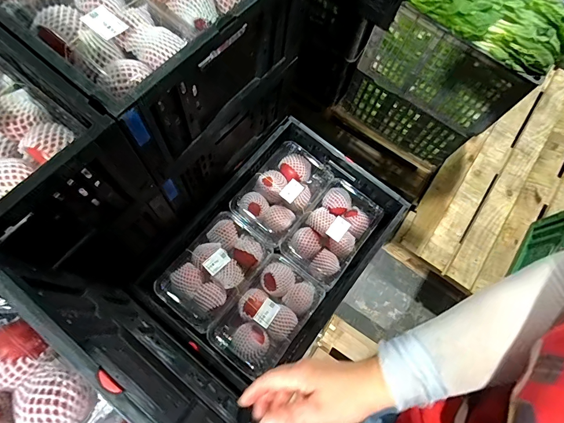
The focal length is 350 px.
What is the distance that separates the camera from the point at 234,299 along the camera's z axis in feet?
2.862

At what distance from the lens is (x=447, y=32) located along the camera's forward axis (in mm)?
966

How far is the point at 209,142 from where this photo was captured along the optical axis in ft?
2.330

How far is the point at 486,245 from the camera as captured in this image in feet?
4.451

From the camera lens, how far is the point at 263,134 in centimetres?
90.0

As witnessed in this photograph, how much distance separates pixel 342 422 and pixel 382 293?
1151mm

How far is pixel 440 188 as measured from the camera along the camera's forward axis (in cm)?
143.1

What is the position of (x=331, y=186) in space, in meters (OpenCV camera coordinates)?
(0.140, -0.070, 0.983)

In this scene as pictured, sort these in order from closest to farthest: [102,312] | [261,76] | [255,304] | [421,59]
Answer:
[102,312]
[261,76]
[255,304]
[421,59]

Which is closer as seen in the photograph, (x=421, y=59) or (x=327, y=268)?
(x=327, y=268)

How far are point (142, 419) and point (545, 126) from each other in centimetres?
193.5

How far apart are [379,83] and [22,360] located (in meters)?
1.249

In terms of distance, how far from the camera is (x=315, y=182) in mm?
1052

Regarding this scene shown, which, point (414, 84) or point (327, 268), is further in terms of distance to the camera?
point (414, 84)

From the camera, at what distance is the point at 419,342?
0.327 m

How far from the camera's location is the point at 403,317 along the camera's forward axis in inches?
54.28

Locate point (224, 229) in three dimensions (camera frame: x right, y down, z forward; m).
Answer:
(-0.151, 0.048, 0.907)

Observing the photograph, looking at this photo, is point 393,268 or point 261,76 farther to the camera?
point 393,268

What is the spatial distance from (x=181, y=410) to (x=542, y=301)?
41.2 cm

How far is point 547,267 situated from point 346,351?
991 millimetres

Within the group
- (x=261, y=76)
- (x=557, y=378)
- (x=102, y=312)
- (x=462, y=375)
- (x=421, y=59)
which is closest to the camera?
(x=557, y=378)

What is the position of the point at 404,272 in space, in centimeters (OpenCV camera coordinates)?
(50.9, 25.3, 143.7)

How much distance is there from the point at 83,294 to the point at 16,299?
0.176 m
